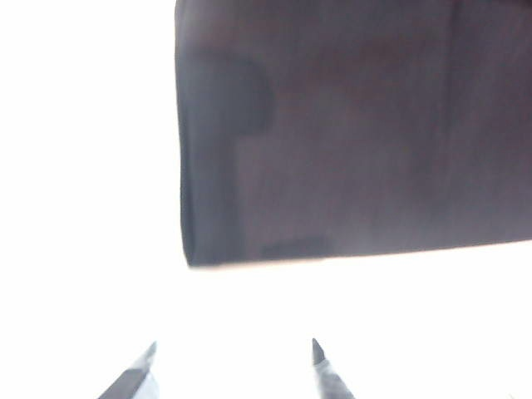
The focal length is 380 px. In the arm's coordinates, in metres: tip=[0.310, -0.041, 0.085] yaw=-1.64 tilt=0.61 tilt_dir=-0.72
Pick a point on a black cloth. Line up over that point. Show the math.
Black cloth: pixel (350, 126)
Going straight down, the gripper lands at: (190, 289)
Offset right in the image ≈ 0.067 m
Offset up in the image ≈ 0.070 m
Image right, in the arm's axes = (cos(yaw), sin(yaw)) = (cos(-1.64), sin(-1.64)) = (-0.069, -0.998)
Image up, in the arm's axes = (-sin(yaw), cos(yaw)) = (0.998, -0.069)
Move = offset right × image right + offset up × image up = 0.067 × (-0.069, -0.998) + 0.070 × (0.998, -0.069) = (0.065, -0.072) m
Target = tip + move = (0.310, -0.041) + (0.065, -0.072) = (0.375, -0.113) m
Distance to move = √(0.065² + (-0.072)²) = 0.097 m
Lined up before the move (within 0.02 m)? 0.097 ≥ 0.02, so no
